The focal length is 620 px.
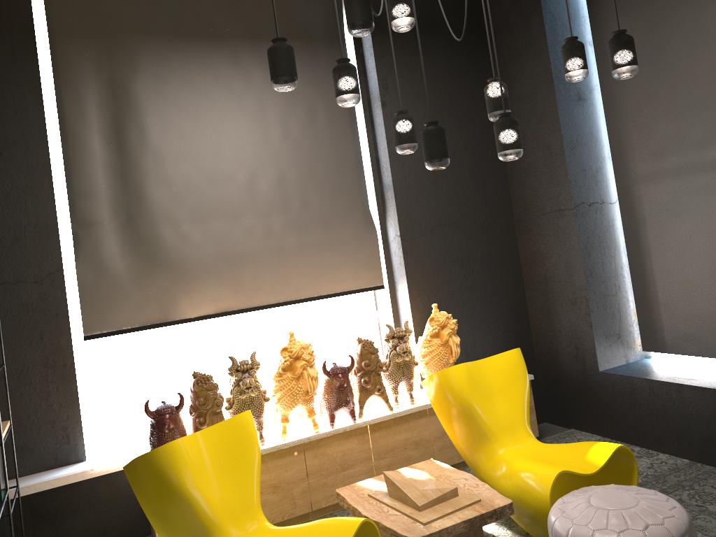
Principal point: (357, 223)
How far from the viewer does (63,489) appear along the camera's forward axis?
3.80 meters

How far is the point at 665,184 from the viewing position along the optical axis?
172 inches

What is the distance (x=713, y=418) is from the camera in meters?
3.75

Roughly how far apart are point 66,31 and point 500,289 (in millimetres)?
3718

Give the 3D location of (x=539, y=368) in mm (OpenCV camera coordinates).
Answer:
(1502, 1196, 5121)

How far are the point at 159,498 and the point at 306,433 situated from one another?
4.25ft

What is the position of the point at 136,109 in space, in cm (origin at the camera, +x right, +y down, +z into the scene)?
(-150, -77, 419)

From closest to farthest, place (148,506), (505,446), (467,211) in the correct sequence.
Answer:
1. (148,506)
2. (505,446)
3. (467,211)

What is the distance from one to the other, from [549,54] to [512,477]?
3.02 m

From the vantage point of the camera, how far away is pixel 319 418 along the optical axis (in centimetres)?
421

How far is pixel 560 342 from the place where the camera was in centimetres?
486

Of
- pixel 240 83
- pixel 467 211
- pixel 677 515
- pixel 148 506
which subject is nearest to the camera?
pixel 677 515

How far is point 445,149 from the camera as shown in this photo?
2.95 m

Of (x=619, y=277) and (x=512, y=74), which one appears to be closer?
(x=619, y=277)

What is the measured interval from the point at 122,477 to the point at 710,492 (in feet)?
11.5

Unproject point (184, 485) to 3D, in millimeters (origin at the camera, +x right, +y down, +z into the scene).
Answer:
(-768, 1158, 2733)

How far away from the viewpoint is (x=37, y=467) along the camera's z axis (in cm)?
375

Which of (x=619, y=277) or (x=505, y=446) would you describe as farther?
(x=619, y=277)

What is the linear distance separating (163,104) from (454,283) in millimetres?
2550

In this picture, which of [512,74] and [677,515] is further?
[512,74]

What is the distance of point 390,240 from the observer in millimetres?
4871

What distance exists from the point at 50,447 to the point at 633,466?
3.38 metres

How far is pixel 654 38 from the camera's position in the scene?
14.1ft
